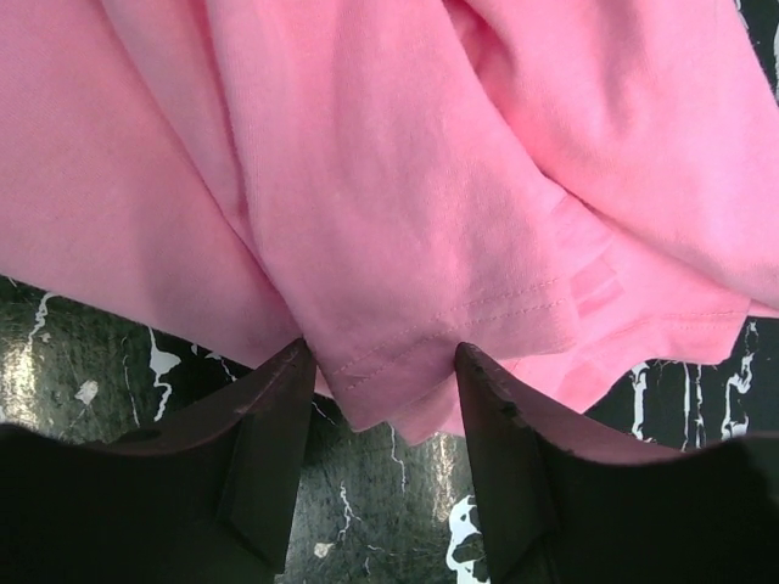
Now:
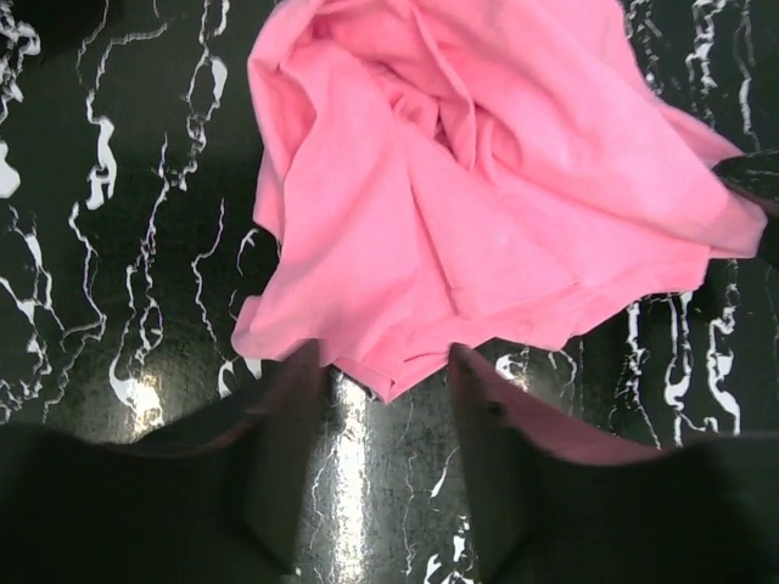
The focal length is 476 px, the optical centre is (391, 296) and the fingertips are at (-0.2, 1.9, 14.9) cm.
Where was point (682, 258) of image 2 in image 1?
[710, 315]
